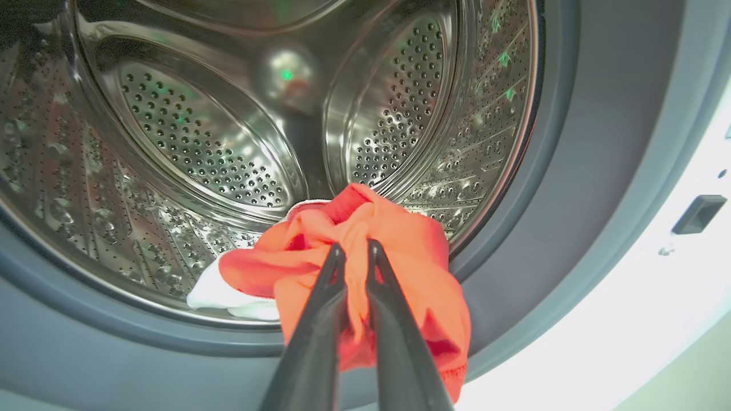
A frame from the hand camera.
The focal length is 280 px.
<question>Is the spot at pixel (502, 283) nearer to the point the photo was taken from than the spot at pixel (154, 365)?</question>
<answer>yes</answer>
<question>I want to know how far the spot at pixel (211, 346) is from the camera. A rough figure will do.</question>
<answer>about 20 centimetres</answer>
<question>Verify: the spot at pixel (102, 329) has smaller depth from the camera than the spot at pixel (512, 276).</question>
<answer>no</answer>
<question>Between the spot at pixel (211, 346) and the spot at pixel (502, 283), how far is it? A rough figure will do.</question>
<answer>about 20 centimetres</answer>
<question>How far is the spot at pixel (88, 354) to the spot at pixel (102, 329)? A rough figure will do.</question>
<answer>about 2 centimetres</answer>
